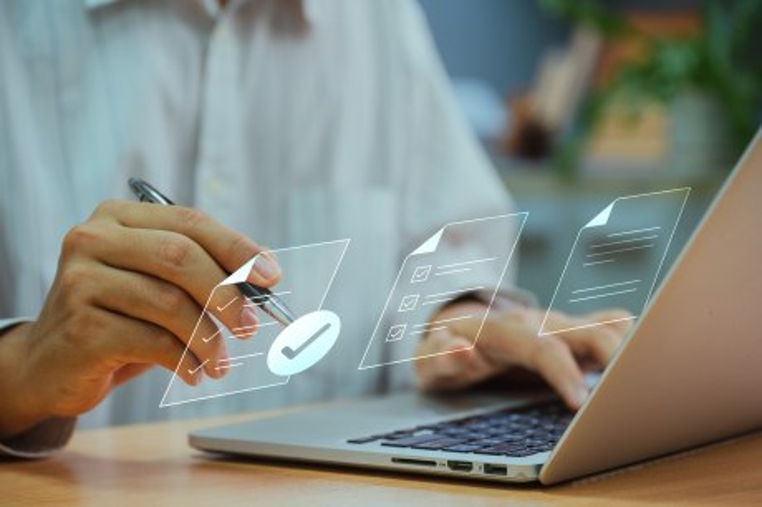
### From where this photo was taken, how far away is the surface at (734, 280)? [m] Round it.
1.06m

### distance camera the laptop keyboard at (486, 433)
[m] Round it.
1.16m

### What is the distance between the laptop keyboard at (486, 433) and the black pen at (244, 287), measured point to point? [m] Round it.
0.19m

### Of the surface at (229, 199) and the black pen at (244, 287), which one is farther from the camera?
The surface at (229, 199)

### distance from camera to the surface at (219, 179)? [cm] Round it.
166cm

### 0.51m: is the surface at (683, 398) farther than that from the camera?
Yes

